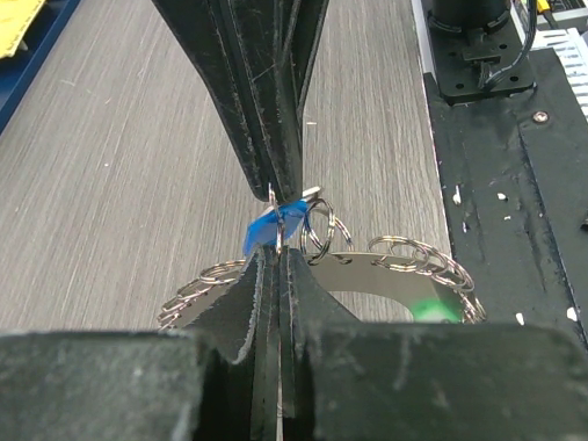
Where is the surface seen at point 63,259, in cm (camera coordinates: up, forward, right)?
(-3.1, 36.6, -18.7)

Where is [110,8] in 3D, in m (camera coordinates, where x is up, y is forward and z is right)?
(0.281, 0.587, -0.244)

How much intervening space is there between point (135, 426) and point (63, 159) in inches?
18.24

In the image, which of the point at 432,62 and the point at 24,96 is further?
the point at 24,96

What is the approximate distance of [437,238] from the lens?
300 mm

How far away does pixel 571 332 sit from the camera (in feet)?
0.826

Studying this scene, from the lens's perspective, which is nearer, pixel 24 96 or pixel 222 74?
pixel 222 74

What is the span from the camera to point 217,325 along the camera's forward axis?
8.3cm

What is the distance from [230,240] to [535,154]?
0.225 meters

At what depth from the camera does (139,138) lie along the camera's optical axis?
426 mm

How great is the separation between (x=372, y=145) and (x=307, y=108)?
7.5 cm

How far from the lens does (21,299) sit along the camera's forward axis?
1.158 ft

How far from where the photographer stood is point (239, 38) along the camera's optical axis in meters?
0.107

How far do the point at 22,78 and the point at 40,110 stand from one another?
6.5 cm

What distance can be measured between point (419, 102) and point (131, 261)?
261 millimetres

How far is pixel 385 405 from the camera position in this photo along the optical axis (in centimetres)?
3.2

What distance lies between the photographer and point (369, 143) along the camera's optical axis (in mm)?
358

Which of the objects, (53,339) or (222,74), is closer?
(53,339)

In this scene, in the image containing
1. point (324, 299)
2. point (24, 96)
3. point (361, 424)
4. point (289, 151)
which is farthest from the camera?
point (24, 96)

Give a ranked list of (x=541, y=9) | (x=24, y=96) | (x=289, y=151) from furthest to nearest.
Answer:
(x=24, y=96) → (x=541, y=9) → (x=289, y=151)

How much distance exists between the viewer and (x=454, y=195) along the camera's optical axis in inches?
12.37

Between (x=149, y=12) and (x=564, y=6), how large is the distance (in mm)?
458

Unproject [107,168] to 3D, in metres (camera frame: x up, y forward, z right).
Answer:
(0.047, 0.413, -0.171)
